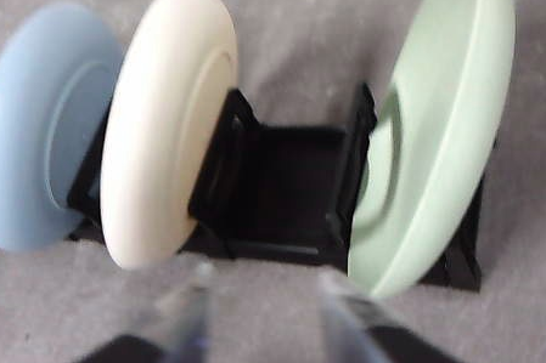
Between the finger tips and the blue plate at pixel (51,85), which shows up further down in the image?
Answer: The finger tips
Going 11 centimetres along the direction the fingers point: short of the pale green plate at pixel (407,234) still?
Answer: No
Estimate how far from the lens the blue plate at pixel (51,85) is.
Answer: 37.3 centimetres
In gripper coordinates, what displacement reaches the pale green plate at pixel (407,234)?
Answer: 5.6 centimetres to the right, then 2.8 centimetres down, then 8.1 centimetres forward
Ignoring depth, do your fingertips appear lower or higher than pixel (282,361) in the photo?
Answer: Higher
